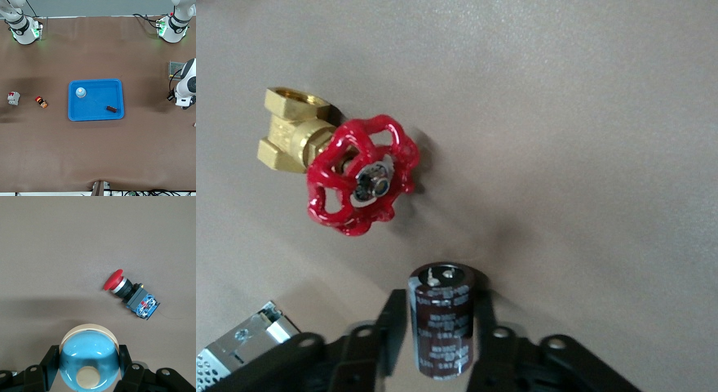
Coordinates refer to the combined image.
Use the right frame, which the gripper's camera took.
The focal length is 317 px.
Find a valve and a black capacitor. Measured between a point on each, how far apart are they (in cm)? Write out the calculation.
Valve: at (359, 176), depth ≈ 11.8 cm
Black capacitor: at (443, 327), depth ≈ 13.2 cm
Gap across the image ≈ 6.9 cm
Depth gap = 13.2 − 11.8 = 1.4 cm
Total distance = √(gap across the image² + depth gap²) = √(6.9² + 1.4²) = 7.0 cm
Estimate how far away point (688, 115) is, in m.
0.12
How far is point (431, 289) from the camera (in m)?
0.13
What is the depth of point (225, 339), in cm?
17.8
